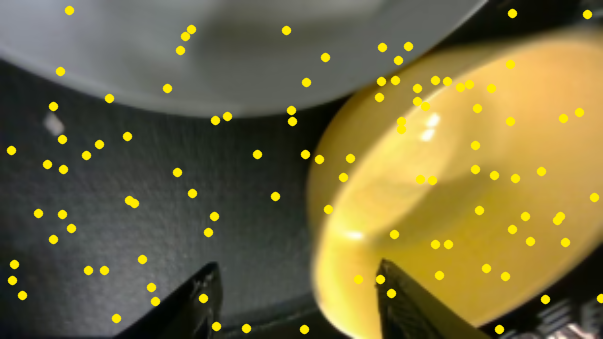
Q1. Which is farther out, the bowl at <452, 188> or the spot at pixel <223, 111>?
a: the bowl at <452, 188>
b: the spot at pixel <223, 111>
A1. a

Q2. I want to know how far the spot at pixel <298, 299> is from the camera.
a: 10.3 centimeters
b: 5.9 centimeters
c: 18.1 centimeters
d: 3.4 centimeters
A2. c

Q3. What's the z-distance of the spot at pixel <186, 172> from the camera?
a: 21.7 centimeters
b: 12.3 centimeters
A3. b

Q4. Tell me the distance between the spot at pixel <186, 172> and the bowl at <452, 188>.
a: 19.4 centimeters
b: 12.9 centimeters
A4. b

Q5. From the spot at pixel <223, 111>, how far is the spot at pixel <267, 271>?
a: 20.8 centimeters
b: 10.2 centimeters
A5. b

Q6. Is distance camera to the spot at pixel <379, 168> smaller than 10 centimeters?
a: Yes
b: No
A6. b

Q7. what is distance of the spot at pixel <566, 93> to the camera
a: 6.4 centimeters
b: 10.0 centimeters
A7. b

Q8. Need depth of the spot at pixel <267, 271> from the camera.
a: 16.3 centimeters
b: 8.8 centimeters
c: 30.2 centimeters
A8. a

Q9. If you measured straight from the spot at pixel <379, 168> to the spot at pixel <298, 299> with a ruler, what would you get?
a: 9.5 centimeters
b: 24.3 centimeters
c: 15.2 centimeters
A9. a

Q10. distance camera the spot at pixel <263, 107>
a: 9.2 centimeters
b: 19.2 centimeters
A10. a

